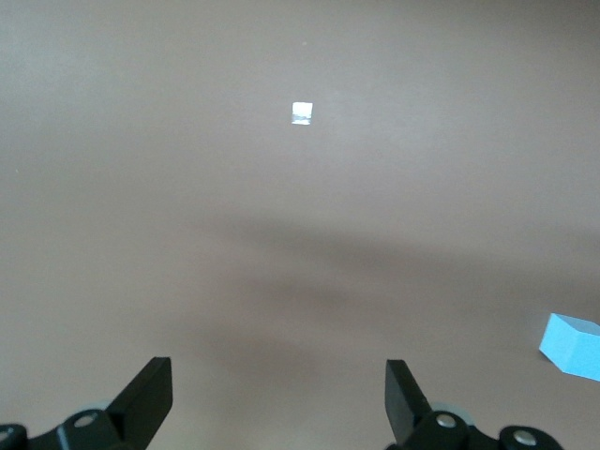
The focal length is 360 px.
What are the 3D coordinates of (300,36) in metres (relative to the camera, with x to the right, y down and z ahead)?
(-0.003, -0.257, 0.482)

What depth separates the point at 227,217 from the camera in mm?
530

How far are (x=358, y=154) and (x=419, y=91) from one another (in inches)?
4.47

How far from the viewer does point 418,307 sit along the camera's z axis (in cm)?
53.1

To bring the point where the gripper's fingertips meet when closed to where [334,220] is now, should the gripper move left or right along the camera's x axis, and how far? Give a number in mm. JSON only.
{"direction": "right", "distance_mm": 55}

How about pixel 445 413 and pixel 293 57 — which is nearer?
pixel 445 413

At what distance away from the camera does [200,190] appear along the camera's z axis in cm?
52.6

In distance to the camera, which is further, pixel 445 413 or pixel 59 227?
pixel 59 227

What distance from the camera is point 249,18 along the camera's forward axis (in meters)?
0.483

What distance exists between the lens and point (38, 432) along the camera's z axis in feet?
2.073

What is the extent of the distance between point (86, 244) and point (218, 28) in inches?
14.69

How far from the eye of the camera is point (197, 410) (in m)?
0.597

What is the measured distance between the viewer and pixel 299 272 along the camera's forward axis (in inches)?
21.13

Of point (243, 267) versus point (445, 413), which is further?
point (243, 267)

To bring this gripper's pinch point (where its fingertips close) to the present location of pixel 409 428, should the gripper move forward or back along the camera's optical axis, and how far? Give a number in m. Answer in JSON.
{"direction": "back", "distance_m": 0.051}

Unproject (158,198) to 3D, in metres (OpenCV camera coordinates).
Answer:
(-0.211, -0.045, 0.532)

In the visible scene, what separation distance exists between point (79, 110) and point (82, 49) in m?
0.083

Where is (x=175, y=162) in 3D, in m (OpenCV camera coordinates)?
(-0.182, -0.095, 0.520)

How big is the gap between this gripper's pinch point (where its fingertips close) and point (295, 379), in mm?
442

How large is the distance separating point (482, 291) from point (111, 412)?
517mm

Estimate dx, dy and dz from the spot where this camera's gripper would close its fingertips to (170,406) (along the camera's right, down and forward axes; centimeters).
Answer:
(-4.5, 1.2, -1.4)

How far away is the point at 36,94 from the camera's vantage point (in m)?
0.522

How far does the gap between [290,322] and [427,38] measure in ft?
1.436

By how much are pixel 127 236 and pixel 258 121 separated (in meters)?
0.264

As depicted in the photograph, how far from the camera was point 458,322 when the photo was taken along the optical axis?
53.1 cm
